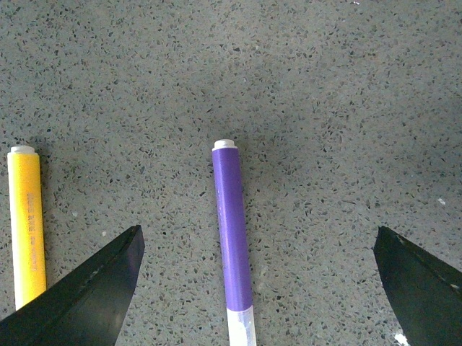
fingertips to the purple pen (millimeters): 61
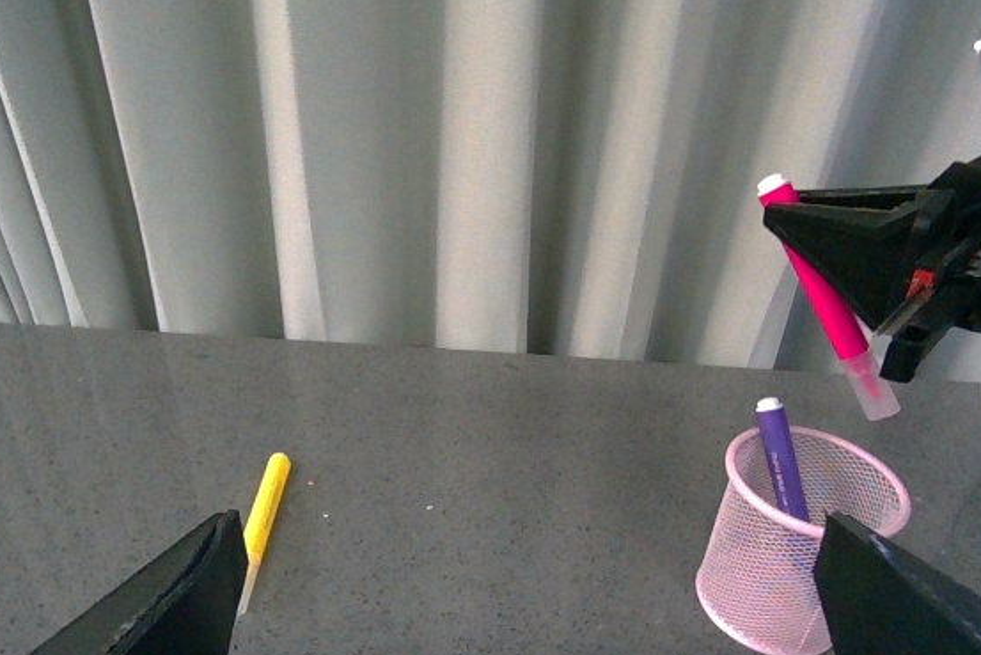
fingertips to the cup at pixel (779, 577) (millimeters): 305
